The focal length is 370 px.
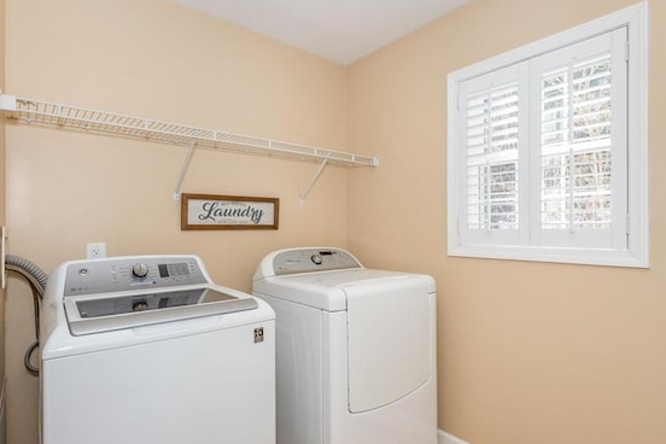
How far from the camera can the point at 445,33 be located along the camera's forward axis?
209cm

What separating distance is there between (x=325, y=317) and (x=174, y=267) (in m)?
0.71

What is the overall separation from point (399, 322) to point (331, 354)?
40 cm

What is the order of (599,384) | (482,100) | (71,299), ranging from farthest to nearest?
(482,100) → (599,384) → (71,299)

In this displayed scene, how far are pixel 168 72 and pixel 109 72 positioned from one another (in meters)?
0.28

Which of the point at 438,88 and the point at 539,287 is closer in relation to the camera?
the point at 539,287

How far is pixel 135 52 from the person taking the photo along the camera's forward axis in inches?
70.4

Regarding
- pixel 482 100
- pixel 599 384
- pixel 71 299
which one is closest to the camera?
pixel 71 299

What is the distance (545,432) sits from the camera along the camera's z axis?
5.46ft

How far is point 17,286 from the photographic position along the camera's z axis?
148 cm

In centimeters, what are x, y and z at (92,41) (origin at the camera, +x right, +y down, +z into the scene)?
(-111, -83, 167)

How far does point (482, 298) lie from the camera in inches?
75.0

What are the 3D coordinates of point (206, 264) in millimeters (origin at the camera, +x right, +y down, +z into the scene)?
(-699, 237, 1989)

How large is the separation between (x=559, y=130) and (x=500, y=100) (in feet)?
1.11

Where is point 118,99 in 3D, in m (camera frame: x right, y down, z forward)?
(-1.03, -0.58, 1.73)

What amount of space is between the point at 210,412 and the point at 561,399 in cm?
148

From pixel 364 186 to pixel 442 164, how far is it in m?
0.62

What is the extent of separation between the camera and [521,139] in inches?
69.7

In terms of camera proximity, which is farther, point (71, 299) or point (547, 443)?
point (547, 443)

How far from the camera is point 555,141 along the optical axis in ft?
5.44

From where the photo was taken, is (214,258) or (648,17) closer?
(648,17)

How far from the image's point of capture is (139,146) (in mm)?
1789

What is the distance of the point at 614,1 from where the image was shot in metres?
1.50
